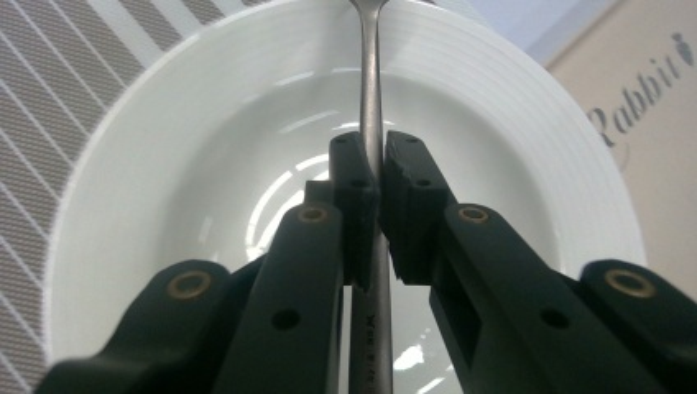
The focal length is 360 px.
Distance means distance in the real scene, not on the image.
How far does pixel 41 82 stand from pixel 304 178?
0.402ft

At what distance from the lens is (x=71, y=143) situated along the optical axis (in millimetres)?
152

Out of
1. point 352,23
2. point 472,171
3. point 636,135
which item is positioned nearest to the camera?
point 352,23

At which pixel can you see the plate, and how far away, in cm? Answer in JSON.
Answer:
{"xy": [204, 164], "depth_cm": 13.8}

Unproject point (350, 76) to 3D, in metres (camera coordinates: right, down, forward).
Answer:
(0.001, -0.050, 0.147)

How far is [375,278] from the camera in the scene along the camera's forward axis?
0.09 m

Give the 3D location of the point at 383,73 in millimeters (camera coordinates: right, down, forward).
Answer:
(15, -52, 149)

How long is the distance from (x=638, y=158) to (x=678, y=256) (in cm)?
5.3

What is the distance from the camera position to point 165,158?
0.13 m

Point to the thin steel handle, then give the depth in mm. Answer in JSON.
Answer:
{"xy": [370, 74], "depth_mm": 123}

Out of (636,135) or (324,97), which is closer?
(324,97)

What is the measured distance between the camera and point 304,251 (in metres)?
0.07

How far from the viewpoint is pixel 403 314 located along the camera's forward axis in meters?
0.15

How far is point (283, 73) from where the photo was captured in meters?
0.14

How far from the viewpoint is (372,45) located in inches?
5.01

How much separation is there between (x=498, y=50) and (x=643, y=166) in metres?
0.11

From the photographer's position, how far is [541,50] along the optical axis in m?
0.19

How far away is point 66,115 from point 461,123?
0.564 ft

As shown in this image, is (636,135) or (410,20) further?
(636,135)
